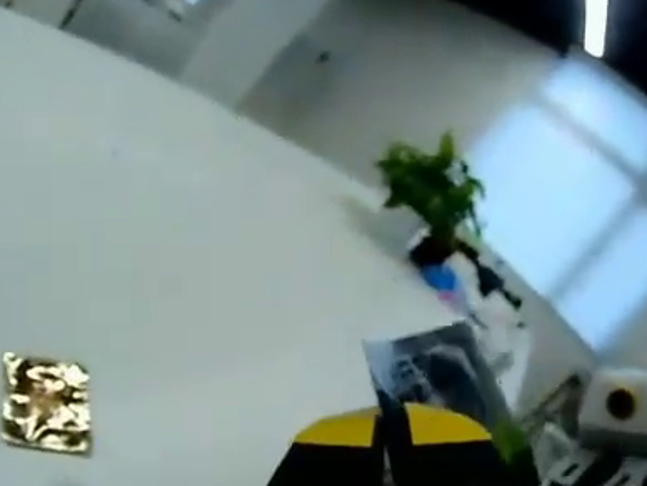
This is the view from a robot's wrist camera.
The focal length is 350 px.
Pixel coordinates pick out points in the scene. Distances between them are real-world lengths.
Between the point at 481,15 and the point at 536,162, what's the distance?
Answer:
140.8cm
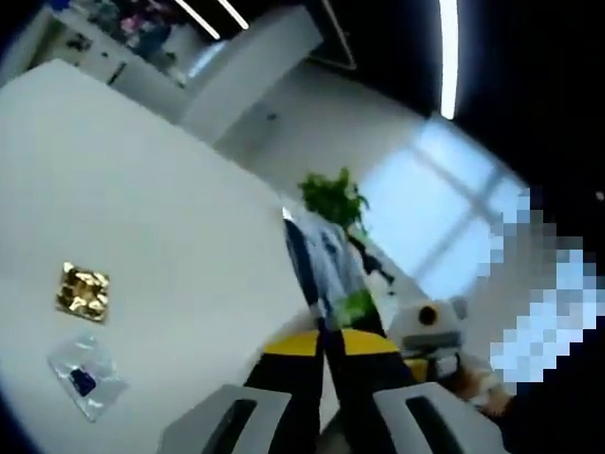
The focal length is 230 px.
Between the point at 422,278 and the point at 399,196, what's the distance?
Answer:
89.6cm
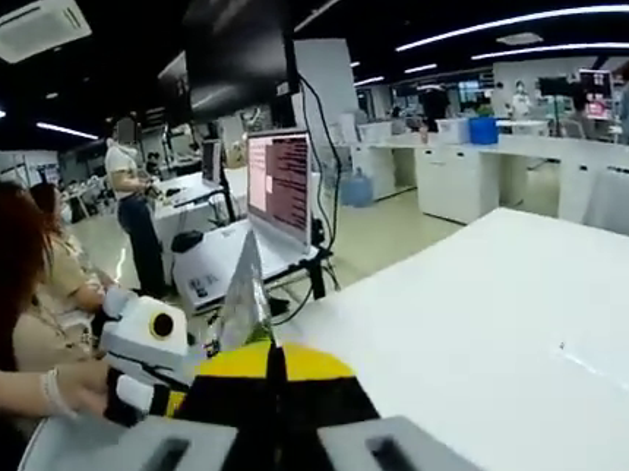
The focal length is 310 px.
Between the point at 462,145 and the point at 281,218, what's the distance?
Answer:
236.4cm
